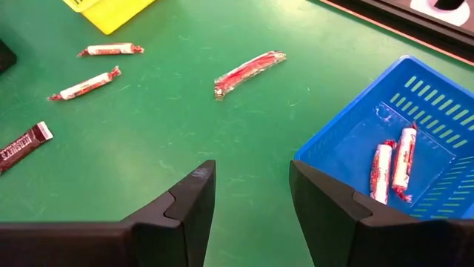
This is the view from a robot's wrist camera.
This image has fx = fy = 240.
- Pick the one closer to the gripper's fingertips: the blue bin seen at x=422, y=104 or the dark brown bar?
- the blue bin
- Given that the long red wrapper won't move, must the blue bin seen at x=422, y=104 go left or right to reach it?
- left
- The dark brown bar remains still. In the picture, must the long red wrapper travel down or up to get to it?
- down
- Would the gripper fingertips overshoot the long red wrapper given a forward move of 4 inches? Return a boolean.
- false
